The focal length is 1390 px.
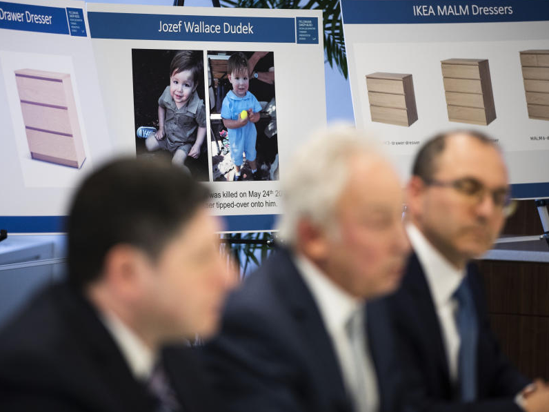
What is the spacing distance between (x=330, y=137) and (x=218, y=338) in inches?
15.3

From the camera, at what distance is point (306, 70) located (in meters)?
6.86

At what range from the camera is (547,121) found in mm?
6904

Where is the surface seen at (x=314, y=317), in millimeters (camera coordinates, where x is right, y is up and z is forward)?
(67, -184, 2296)

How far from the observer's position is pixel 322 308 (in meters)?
2.39

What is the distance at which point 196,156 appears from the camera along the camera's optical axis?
6504mm

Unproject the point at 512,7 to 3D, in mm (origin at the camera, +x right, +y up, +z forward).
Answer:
(1197, 997, 7014)

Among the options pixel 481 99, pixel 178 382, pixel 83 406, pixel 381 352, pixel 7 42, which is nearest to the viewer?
pixel 83 406

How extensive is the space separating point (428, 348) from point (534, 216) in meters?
6.51

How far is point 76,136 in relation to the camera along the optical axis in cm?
603

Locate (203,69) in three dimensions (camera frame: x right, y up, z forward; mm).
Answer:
(-338, 647, 6589)

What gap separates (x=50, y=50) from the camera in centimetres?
601

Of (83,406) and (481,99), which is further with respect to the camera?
(481,99)

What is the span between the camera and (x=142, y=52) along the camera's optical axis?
6.43 meters

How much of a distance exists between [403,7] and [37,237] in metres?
5.26

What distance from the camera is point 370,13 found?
6.80 metres

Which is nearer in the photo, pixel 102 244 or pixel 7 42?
pixel 102 244

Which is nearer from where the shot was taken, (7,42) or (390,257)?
(390,257)

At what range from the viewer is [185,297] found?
5.64 feet

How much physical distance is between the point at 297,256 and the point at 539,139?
4634 millimetres

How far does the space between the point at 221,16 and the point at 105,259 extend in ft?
16.8

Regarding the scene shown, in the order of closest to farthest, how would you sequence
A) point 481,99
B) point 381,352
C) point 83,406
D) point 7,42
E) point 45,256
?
1. point 83,406
2. point 381,352
3. point 7,42
4. point 481,99
5. point 45,256

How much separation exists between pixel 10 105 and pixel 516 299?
3686 millimetres
